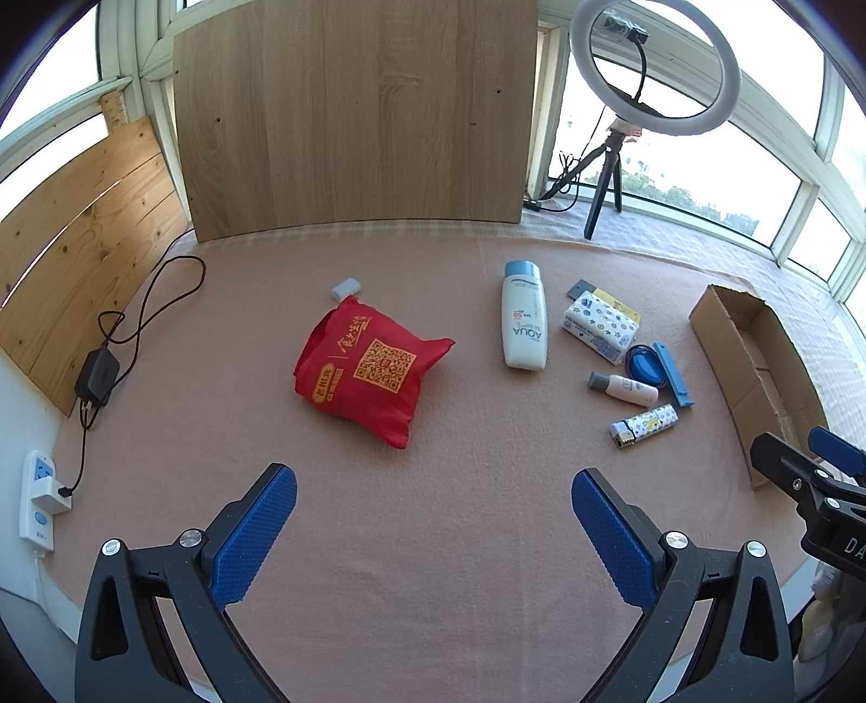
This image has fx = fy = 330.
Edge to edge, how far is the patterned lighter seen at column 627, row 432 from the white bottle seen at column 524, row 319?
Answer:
81 mm
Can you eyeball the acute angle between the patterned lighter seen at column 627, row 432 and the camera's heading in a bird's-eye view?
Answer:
76°
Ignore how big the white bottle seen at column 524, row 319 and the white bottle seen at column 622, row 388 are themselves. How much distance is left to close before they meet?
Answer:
45 mm
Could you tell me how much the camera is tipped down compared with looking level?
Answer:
51°
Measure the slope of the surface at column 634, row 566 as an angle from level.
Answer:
87°
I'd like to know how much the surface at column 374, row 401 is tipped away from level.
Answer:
36°
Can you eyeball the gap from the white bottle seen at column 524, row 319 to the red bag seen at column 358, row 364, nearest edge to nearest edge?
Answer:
49 mm
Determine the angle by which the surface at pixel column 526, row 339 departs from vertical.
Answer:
81°
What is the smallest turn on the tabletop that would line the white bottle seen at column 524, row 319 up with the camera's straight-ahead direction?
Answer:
5°
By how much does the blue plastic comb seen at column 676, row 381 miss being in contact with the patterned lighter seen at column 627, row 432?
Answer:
10 mm
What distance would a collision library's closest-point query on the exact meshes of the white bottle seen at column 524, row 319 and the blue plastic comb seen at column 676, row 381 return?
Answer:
122 mm
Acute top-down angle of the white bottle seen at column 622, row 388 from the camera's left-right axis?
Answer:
23°
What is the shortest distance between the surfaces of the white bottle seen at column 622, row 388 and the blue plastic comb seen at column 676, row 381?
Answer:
27 mm
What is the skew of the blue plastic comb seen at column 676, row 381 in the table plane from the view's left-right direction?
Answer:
78°
